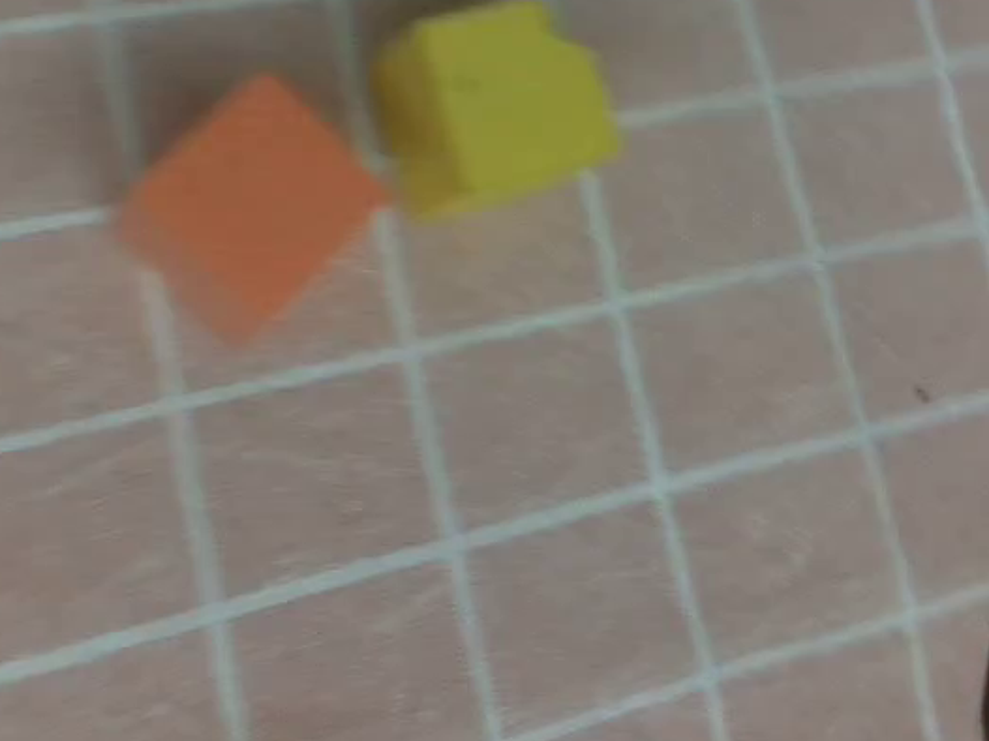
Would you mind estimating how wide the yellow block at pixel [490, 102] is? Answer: 1.8 inches
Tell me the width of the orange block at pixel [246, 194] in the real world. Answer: 1.6 inches
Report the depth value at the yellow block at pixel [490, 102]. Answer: 12.8 inches
